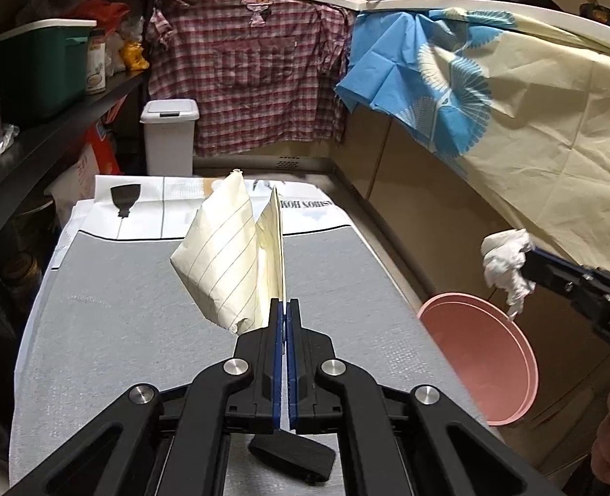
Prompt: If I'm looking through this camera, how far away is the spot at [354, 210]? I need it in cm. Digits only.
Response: 119.9

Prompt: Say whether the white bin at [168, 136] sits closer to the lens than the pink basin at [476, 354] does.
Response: no

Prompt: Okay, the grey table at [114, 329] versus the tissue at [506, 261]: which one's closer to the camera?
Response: tissue

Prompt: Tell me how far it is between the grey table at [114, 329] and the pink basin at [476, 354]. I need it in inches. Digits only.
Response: 23.4

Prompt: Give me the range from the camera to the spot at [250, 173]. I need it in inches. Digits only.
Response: 50.3

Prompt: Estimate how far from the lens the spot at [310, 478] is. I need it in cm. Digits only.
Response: 19.0

